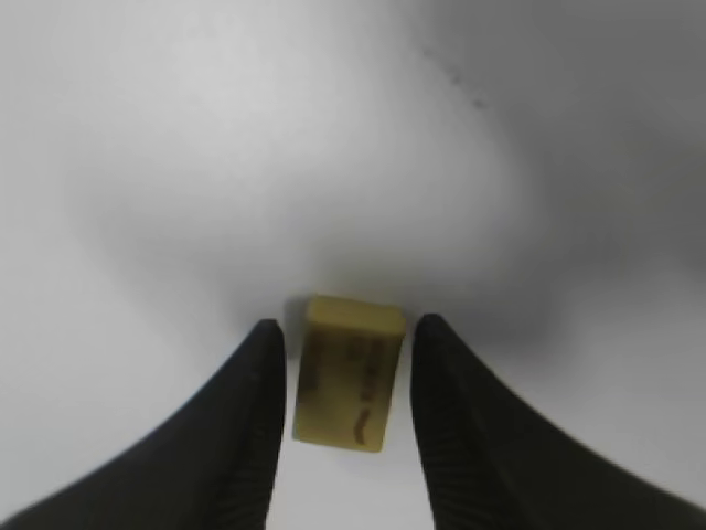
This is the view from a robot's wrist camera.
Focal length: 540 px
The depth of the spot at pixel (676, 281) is 11.5 centimeters.
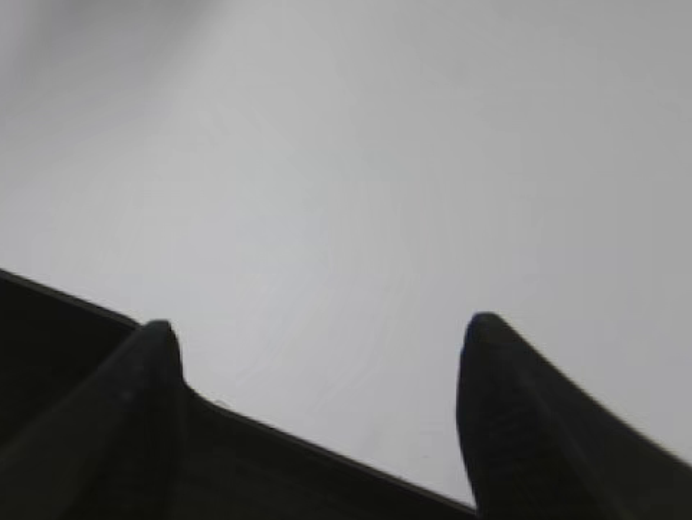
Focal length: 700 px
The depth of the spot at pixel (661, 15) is 43.5 centimeters.
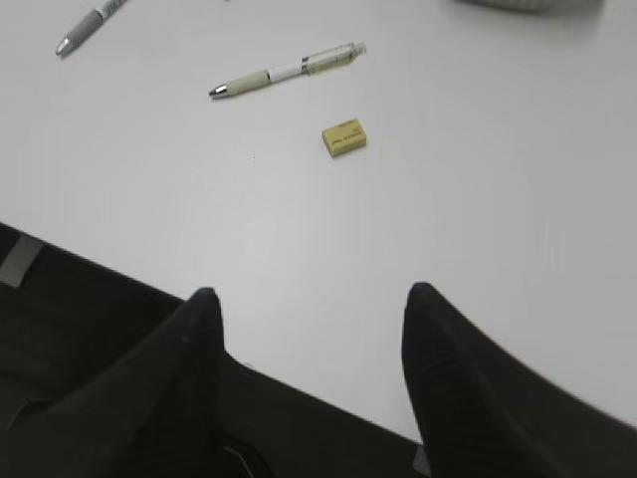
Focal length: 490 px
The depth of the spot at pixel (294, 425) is 100.4 centimeters.
